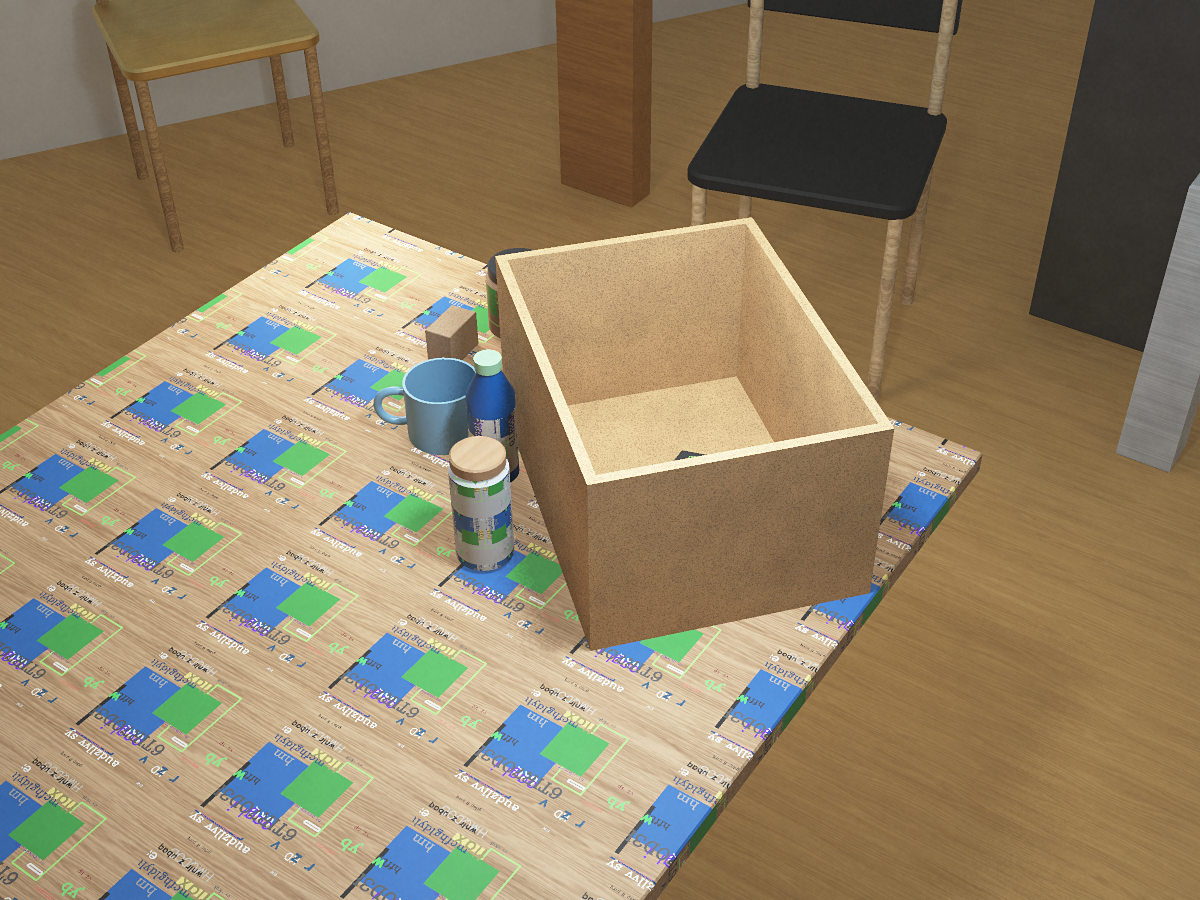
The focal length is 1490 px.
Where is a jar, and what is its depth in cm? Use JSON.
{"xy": [481, 503], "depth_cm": 150.6}
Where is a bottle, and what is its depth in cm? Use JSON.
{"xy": [493, 406], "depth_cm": 160.8}
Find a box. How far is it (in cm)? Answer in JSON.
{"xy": [452, 334], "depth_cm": 182.3}
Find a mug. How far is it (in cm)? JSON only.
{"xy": [432, 418], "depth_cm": 168.9}
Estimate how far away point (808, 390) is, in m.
1.58
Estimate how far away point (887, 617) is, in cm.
256.0
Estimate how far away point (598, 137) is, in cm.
355.9
